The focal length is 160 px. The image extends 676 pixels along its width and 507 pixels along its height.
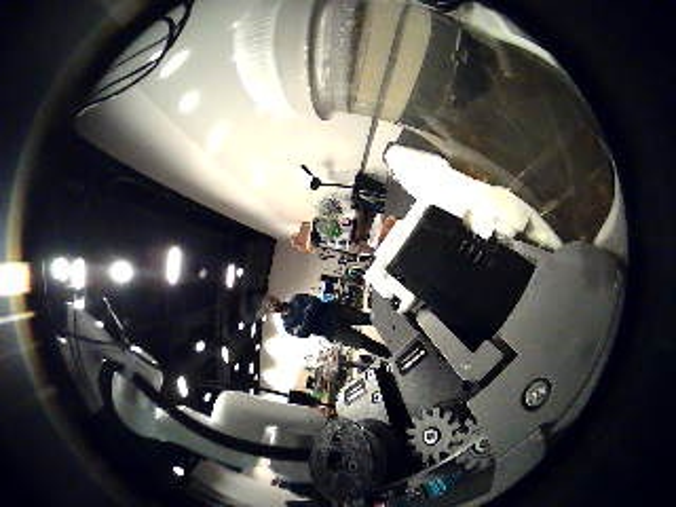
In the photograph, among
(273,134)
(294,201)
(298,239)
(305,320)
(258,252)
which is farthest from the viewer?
(258,252)

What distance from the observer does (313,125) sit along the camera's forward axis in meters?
0.754

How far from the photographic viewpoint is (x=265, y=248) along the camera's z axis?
216.65 inches

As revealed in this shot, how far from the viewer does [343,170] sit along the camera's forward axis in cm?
114.7

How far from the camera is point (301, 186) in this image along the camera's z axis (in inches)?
61.05

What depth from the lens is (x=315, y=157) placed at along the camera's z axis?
104.2 cm

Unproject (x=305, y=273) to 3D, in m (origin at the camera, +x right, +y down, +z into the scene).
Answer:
(-1.231, 0.878, 5.840)

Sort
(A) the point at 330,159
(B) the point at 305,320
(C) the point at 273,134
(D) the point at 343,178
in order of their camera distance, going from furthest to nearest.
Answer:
(B) the point at 305,320 → (D) the point at 343,178 → (A) the point at 330,159 → (C) the point at 273,134

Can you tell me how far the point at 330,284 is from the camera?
5.408m

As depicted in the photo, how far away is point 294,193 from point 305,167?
75.2 centimetres

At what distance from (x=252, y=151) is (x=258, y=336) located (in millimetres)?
6580

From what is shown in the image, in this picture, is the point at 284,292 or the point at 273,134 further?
the point at 284,292

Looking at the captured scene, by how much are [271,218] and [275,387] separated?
22.471 feet

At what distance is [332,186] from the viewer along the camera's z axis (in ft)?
4.710

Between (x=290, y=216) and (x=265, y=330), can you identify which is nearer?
(x=290, y=216)

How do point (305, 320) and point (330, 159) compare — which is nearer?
point (330, 159)

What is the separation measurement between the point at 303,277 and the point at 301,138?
5362 millimetres

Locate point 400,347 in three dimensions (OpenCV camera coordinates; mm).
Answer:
(160, 256, 372)

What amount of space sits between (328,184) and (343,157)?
0.791 ft

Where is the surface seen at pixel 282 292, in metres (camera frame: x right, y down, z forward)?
(-2.147, 1.623, 5.846)

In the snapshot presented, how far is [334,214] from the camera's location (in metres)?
1.584

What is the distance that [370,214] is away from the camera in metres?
1.580

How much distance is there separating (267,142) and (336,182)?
2.123 ft
